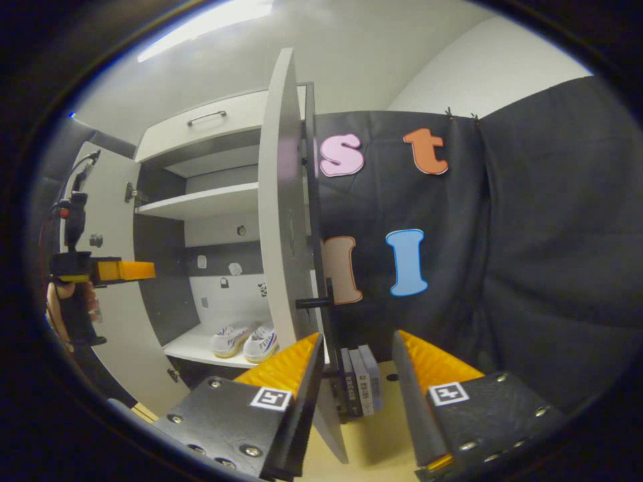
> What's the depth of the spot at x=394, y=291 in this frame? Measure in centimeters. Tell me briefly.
The spot at x=394, y=291 sits about 82.8 centimeters away.
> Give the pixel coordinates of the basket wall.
I can't find the basket wall in this picture.
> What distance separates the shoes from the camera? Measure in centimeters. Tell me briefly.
Estimated at 46.4 centimeters.
